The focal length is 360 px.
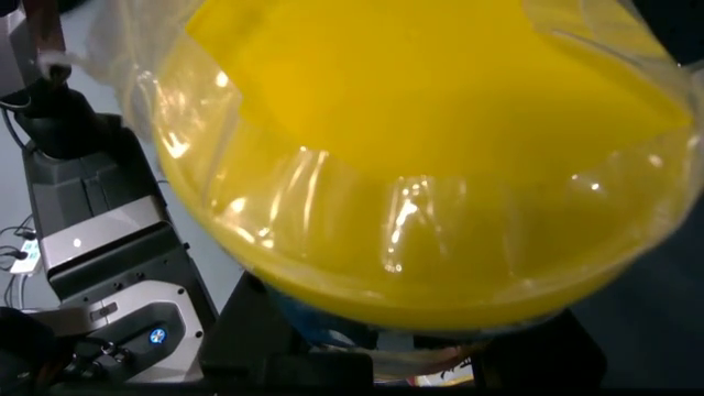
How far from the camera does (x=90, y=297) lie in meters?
0.429

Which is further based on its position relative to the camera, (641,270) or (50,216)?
(50,216)

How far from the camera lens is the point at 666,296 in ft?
0.819

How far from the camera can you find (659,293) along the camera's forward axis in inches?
9.88

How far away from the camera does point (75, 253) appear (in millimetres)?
437

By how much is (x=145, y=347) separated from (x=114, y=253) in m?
0.123

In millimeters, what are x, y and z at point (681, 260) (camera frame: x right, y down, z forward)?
(243, 43, 264)

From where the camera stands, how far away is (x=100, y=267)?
0.438 meters

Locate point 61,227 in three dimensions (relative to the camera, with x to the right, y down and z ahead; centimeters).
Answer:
(-36.9, 3.3, 45.8)

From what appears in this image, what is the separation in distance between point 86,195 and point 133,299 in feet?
0.566

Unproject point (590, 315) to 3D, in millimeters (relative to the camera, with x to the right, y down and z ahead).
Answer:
(162, 77, 244)

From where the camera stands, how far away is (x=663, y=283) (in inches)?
10.04

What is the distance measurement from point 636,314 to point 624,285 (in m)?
0.020

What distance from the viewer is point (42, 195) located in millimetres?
482

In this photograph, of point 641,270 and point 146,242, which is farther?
point 146,242

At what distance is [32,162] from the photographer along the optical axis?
0.499 metres

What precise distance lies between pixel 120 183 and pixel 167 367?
261 mm

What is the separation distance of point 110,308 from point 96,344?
4.6 cm

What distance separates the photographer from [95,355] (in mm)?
384

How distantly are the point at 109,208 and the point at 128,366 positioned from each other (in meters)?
0.204
